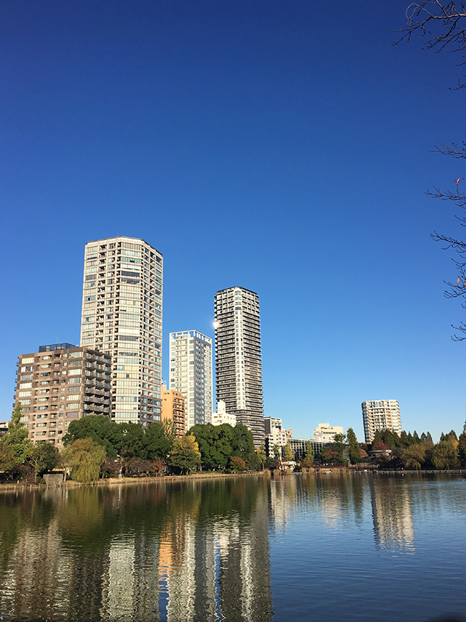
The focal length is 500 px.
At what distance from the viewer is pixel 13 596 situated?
23.3 m

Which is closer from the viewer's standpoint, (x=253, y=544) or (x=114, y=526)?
(x=253, y=544)

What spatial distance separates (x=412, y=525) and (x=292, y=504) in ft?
92.1

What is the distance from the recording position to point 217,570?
28723 millimetres

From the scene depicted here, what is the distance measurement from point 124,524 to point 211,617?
95.2 ft

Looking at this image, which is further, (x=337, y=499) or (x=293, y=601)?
(x=337, y=499)

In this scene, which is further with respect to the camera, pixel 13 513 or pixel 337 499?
pixel 337 499

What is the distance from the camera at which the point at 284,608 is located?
2191 cm

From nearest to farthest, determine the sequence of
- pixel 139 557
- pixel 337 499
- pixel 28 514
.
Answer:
pixel 139 557 → pixel 28 514 → pixel 337 499

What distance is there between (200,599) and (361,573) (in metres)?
10.0

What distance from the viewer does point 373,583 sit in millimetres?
25784

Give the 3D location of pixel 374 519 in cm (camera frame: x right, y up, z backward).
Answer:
(1429, -2104, -5042)

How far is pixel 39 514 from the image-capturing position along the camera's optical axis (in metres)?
56.4

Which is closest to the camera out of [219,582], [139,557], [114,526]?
[219,582]

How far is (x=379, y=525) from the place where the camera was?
45.8 m

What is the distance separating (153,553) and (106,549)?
3722 millimetres

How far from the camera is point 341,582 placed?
26203mm

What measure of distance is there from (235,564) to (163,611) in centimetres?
992

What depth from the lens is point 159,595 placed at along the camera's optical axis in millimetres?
23525

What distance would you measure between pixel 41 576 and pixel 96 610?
749cm

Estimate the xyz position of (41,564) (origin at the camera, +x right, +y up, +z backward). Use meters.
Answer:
(-11.48, -15.18, -29.89)

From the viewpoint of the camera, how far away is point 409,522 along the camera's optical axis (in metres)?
47.1

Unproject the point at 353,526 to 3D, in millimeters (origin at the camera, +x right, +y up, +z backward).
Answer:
(11044, -19703, -45656)
